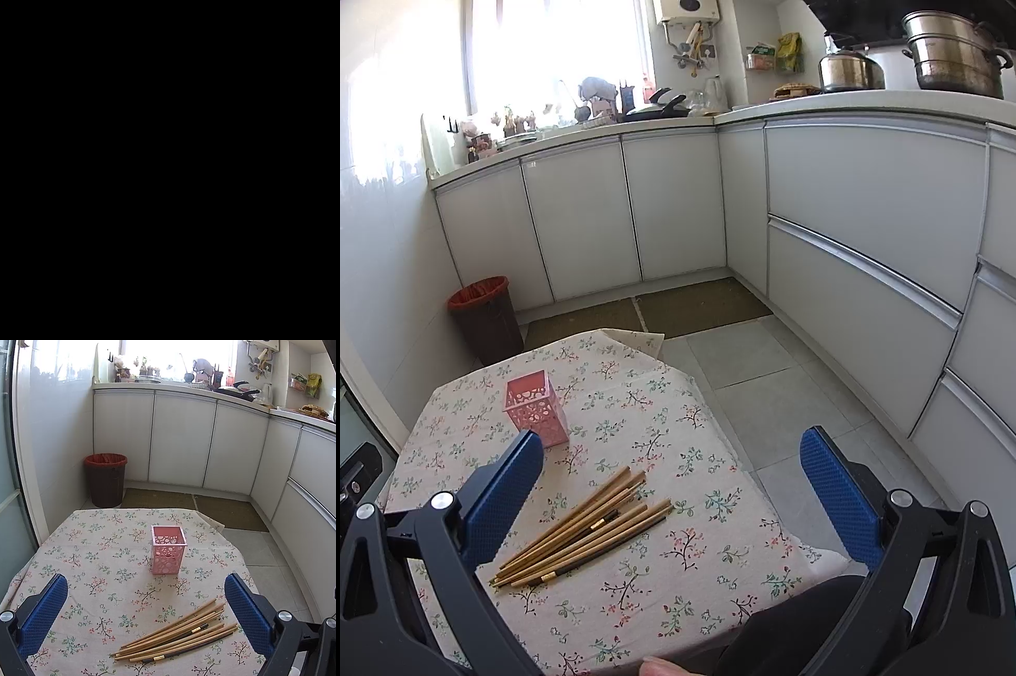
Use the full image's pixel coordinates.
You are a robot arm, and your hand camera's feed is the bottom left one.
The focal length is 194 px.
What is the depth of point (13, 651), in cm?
4.5
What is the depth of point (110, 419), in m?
1.136
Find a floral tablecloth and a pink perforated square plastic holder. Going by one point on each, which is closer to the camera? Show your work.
Floral tablecloth: pixel (91, 568), depth: about 47.6 cm
Pink perforated square plastic holder: pixel (168, 548), depth: about 42.9 cm
Depths: 42.9 < 47.6
Closer: pink perforated square plastic holder
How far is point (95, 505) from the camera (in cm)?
123.3
